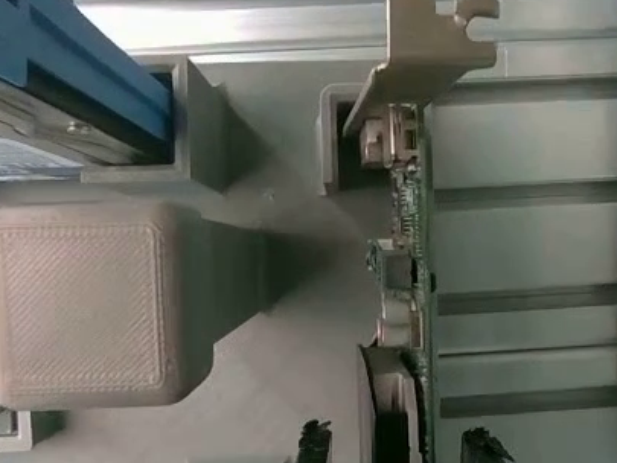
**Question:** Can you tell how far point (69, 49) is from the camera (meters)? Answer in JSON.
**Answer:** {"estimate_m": 0.122}

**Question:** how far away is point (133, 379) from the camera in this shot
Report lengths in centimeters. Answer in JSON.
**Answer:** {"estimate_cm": 8.2}

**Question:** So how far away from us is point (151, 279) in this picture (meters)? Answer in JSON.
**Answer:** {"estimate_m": 0.082}

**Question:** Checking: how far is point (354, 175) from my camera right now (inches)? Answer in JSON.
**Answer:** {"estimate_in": 8.1}

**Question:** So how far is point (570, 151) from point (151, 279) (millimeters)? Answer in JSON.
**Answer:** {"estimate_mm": 187}

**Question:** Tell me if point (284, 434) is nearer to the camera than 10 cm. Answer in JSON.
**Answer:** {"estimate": false}

